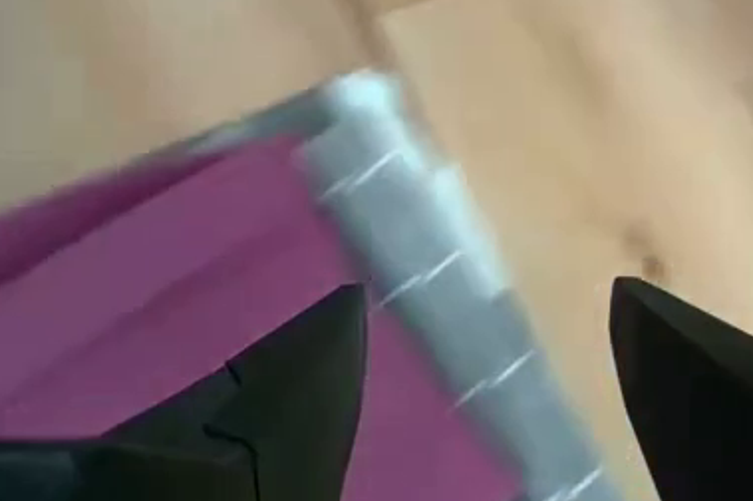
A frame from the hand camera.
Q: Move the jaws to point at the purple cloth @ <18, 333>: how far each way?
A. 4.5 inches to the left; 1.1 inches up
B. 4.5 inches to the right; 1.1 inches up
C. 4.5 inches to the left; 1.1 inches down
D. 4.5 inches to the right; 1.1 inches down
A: C.
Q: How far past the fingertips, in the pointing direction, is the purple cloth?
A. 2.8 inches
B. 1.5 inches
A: B.
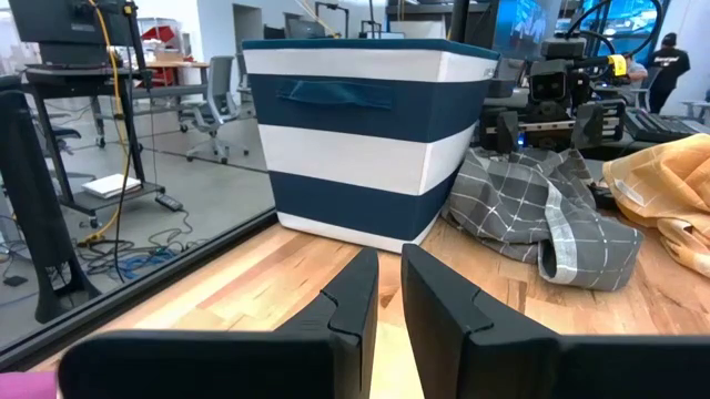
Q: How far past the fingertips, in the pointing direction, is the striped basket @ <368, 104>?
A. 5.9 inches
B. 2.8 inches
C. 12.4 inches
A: C.
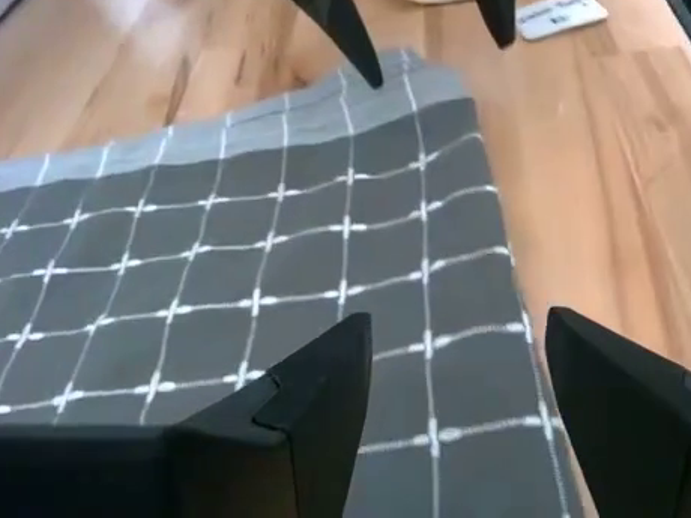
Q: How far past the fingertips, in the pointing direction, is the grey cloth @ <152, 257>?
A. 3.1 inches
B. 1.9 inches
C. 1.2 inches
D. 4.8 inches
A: D.
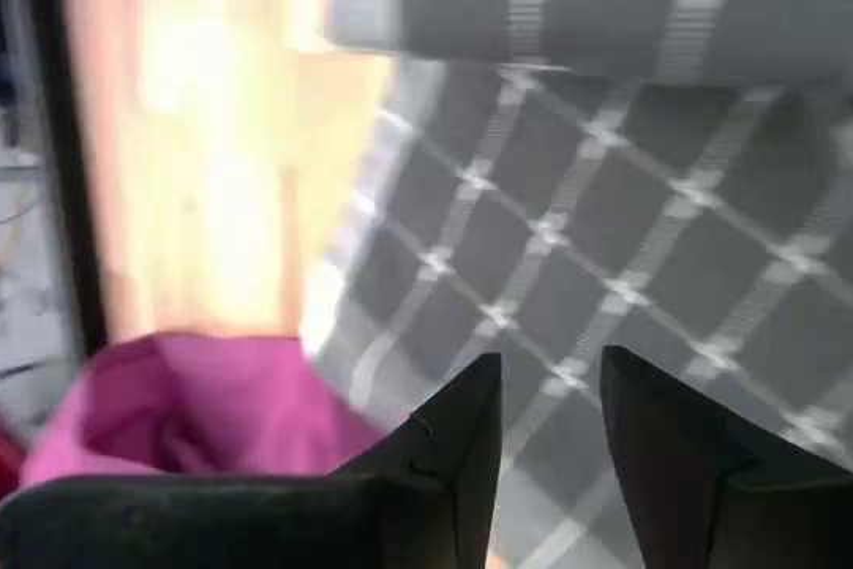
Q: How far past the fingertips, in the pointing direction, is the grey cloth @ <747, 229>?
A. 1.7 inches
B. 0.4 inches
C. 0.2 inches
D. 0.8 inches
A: A.
